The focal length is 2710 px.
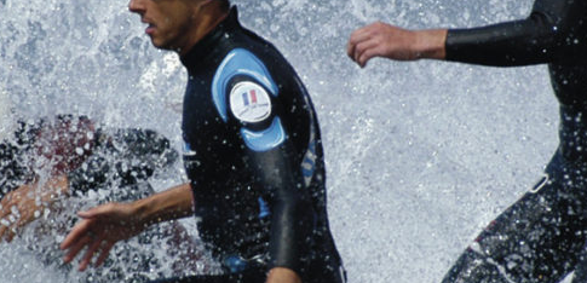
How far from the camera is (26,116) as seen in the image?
35.9ft

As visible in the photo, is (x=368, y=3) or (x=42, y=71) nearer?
(x=42, y=71)

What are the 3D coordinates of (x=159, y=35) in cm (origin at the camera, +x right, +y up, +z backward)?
(-41, 32, -819)

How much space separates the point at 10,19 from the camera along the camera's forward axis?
608 inches

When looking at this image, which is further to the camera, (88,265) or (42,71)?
(42,71)

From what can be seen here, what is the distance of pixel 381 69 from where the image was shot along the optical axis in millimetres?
18602

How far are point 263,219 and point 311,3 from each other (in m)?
18.1

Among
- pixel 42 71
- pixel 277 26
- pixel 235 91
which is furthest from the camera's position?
pixel 277 26

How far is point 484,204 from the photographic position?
14.4 m

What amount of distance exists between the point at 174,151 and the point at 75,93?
1.83m

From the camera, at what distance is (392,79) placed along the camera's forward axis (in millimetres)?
18008

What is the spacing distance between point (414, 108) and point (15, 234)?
23.7ft

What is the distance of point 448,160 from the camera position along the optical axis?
50.4 feet

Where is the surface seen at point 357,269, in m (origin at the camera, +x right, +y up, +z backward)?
(0.31, -0.62, -13.14)

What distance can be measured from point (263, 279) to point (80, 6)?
7585 millimetres

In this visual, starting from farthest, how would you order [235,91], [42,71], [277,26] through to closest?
1. [277,26]
2. [42,71]
3. [235,91]

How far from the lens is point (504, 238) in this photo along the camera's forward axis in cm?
910

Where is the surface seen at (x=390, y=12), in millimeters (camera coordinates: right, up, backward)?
(911, 1213, -25515)

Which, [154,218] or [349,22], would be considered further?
[349,22]

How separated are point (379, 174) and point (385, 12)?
10800 mm

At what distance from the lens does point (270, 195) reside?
7.38 metres

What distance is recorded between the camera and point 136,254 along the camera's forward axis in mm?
10689

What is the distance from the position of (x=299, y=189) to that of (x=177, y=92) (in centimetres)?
587
